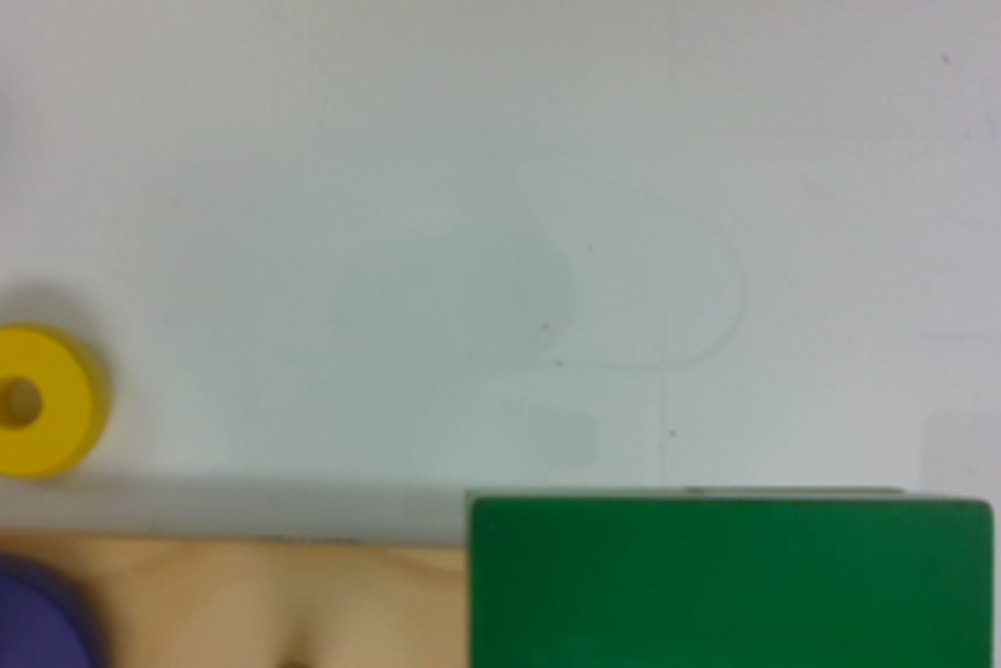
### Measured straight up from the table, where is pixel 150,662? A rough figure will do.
19 millimeters.

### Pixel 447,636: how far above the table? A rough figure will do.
19 millimeters.

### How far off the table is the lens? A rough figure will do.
345 millimeters.

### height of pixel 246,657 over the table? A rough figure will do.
19 millimeters.

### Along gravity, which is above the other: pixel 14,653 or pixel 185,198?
Pixel 14,653.

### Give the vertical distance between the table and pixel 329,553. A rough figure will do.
20 millimeters.

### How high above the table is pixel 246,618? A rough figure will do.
19 millimeters.

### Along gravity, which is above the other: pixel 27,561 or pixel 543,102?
Pixel 27,561.

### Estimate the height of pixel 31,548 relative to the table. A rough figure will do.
19 millimeters.

